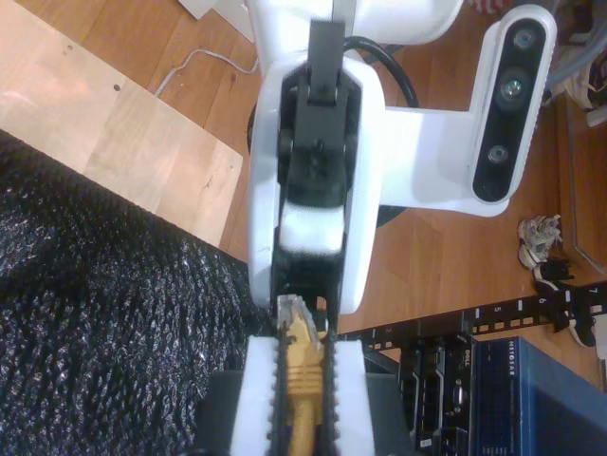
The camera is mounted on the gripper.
What's the range from the camera to the spot at x=124, y=370? I need it in centimeters. No need to be exact. Number only.
49
Give me the range from the camera to the spot at x=486, y=332. I need it in centimeters. No need to be exact. Number only.
56
Depth estimate for the spot at x=534, y=178, please. I need it in centimeters. No need to be exact. Number only.
297
